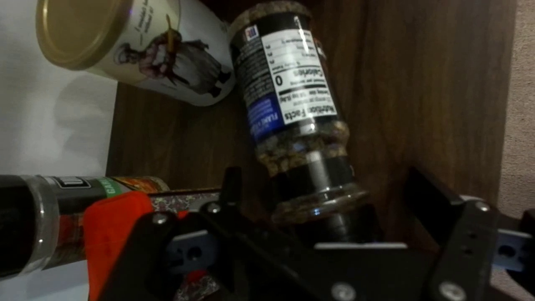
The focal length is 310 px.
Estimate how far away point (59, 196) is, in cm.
17.1
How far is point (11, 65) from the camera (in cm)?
30.1
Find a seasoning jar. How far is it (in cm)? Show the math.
Position in the image: (299, 131)
Endpoints: (252, 136), (340, 113)
Size in pixels = sqrt((340 - 252)^2 + (136 - 113)^2) = 91 px
Actual size ≈ 4.6 cm
Distance = focal length * actual size / size in pixels = 310 * 4.6 / 91 = 15.7 cm
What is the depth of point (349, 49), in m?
0.187
